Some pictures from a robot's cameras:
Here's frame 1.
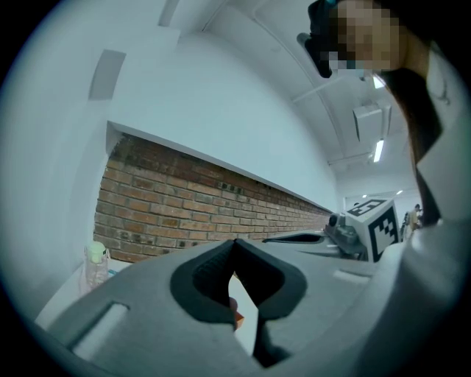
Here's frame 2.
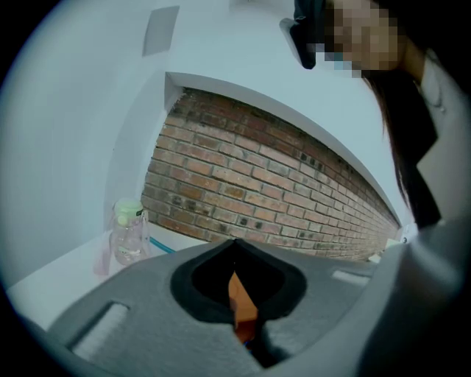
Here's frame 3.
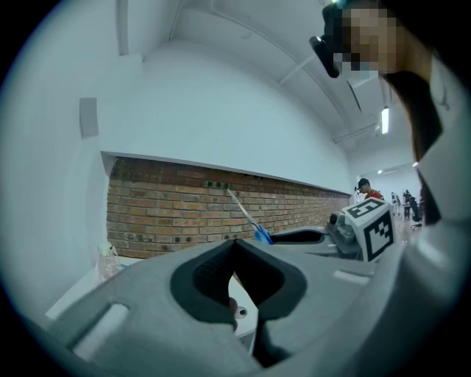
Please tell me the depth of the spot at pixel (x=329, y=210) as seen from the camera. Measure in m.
around 1.911 m
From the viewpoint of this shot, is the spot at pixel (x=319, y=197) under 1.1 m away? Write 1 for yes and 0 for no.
0
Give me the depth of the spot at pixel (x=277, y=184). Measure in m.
around 1.185 m
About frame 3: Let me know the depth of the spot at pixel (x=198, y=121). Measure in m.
around 0.702 m
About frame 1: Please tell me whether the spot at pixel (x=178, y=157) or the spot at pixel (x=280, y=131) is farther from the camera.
the spot at pixel (x=280, y=131)
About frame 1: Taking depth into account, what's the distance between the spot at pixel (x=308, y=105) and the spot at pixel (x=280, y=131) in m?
around 1.442 m
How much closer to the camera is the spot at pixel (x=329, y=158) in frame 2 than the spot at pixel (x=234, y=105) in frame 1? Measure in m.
0.169 m
